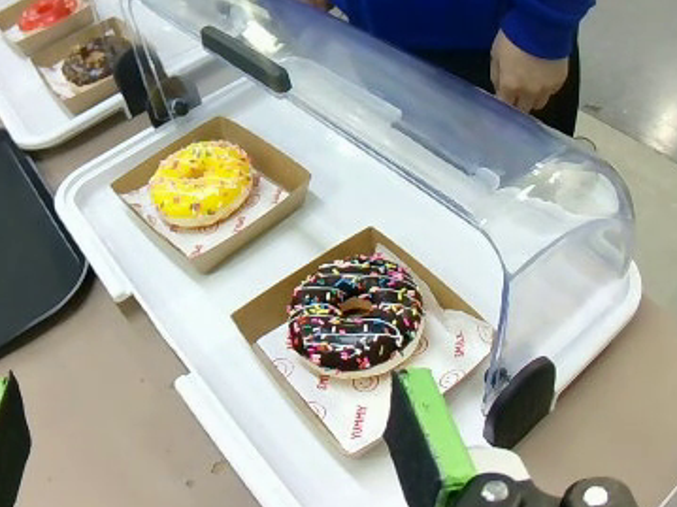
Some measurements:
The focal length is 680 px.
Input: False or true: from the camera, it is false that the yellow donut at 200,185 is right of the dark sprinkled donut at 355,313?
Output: true
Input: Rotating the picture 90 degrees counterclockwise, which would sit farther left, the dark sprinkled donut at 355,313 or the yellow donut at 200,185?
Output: the yellow donut
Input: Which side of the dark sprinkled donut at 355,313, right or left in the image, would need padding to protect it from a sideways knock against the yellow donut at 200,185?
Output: left
